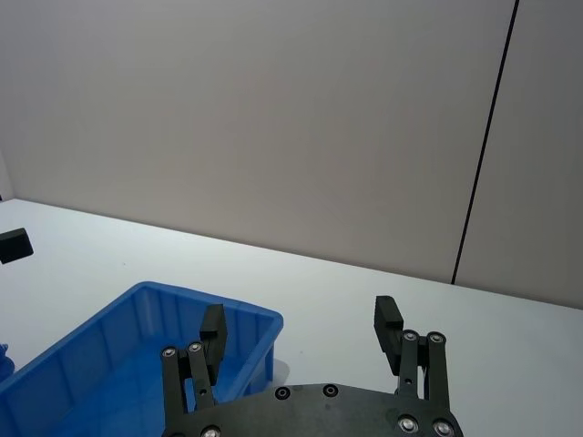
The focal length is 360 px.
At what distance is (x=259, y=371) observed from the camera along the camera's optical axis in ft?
1.098

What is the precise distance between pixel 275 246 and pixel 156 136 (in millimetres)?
301

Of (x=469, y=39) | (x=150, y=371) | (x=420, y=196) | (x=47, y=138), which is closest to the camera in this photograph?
(x=150, y=371)

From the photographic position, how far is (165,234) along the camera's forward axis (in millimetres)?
678

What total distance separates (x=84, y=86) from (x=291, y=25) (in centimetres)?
42.0

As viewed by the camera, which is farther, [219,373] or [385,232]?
[385,232]

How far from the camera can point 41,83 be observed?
69.4 cm

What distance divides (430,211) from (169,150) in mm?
470

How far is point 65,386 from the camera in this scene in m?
0.312

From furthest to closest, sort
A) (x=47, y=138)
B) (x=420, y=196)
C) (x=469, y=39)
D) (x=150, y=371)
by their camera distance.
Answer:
(x=47, y=138), (x=420, y=196), (x=469, y=39), (x=150, y=371)

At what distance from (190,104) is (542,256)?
0.611 m

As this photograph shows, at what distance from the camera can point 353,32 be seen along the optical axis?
0.494m

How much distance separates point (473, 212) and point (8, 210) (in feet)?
2.923

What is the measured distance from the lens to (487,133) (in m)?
0.499

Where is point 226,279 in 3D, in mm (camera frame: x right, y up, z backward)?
(-102, -92, -546)

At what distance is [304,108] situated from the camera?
56.5 centimetres

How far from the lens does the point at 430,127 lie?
1.705 ft

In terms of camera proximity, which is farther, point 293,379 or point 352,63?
point 352,63

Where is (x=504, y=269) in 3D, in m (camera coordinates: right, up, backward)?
(0.328, -0.078, -0.552)

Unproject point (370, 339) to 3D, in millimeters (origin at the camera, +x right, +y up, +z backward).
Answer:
(94, -148, -438)

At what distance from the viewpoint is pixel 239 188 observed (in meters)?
0.647

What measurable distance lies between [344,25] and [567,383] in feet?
1.697

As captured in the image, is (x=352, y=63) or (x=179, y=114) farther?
(x=179, y=114)
